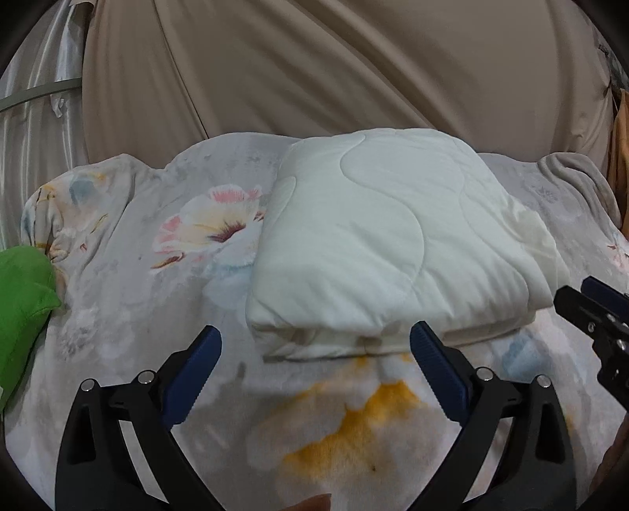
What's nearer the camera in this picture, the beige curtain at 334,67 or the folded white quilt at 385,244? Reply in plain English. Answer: Out of the beige curtain at 334,67 and the folded white quilt at 385,244, closest to the camera is the folded white quilt.
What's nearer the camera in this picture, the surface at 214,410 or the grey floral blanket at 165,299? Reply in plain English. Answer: Out of the surface at 214,410 and the grey floral blanket at 165,299, closest to the camera is the surface at 214,410.
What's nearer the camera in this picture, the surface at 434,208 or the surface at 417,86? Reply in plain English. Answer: Out of the surface at 434,208 and the surface at 417,86, closest to the camera is the surface at 434,208.
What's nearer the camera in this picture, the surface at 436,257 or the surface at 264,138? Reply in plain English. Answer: Out of the surface at 436,257 and the surface at 264,138, closest to the camera is the surface at 436,257.
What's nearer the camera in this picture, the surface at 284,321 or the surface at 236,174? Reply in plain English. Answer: Out of the surface at 284,321 and the surface at 236,174, closest to the camera is the surface at 284,321.
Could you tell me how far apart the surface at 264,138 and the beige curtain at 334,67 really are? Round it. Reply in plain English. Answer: The vector from the surface at 264,138 to the beige curtain at 334,67 has a length of 0.22 metres.
